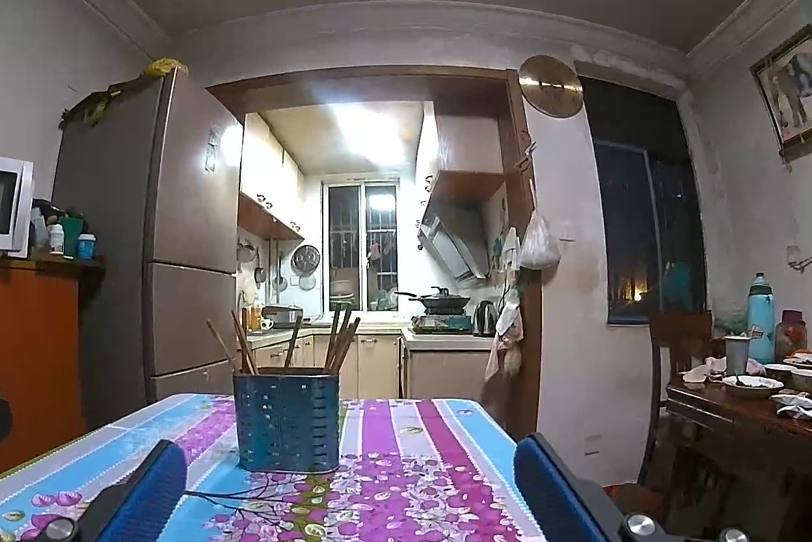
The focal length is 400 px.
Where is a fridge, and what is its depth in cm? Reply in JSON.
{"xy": [148, 175], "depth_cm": 110.2}
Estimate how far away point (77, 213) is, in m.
1.088
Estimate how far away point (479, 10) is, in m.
1.529
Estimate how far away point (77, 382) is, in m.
1.048
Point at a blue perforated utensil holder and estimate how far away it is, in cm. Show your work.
Location: (285, 407)
Edge pixels: (236, 420), (338, 420)
Apparent span = 338 - 236 = 102 px
Real span ≈ 14.5 cm
Distance from the camera = focal length * real span / apparent span = 400 * 14.5 / 102 = 56.9 cm
